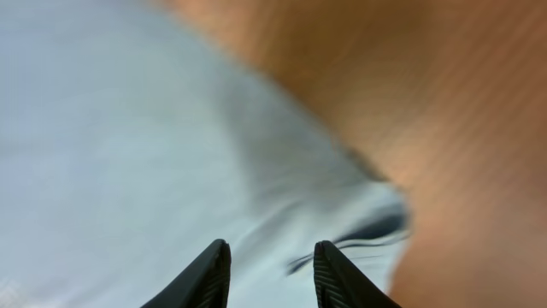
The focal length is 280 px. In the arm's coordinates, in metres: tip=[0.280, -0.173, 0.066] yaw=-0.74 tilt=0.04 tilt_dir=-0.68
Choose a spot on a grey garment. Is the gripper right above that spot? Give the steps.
Grey garment: pixel (166, 155)
Spot straight below the gripper: (266, 160)
Gap right in the image ≈ -0.058 m
Gap up in the image ≈ 0.004 m
Image right, in the arm's axes = (cos(yaw), sin(yaw)) = (cos(-0.74), sin(-0.74)) = (0.738, -0.674)
Image up, in the arm's axes = (-sin(yaw), cos(yaw)) = (0.674, 0.738)
Move = gap right * image right + gap up * image up = -0.058 * (0.738, -0.674) + 0.004 * (0.674, 0.738) = (-0.040, 0.042) m
New position = tip + move = (0.280, -0.173) + (-0.040, 0.042) = (0.240, -0.131) m
Length of the move = sqrt((-0.040)^2 + 0.042^2) = 0.058 m
Lined up (within 0.02 m)? 0.058 >= 0.02, so no
